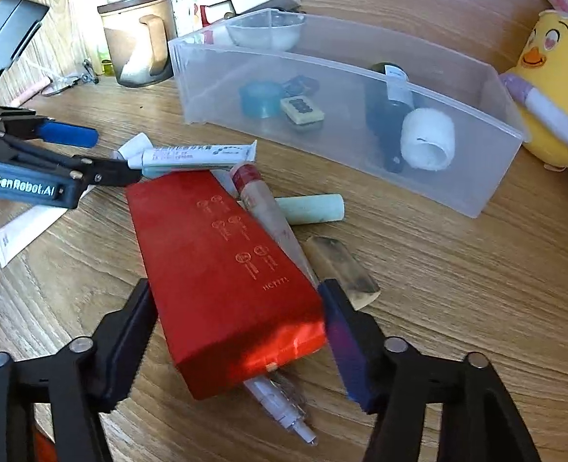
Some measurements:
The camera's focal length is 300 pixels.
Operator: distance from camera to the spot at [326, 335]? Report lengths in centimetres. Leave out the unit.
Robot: 10.6
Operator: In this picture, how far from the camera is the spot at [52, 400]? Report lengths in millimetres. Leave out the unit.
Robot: 45
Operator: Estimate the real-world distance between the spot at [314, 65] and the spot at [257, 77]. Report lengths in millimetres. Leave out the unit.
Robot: 45
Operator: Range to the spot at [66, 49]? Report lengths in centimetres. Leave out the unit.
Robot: 34.0
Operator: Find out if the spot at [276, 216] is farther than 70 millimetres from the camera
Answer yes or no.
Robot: yes
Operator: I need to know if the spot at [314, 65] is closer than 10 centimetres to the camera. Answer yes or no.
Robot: no
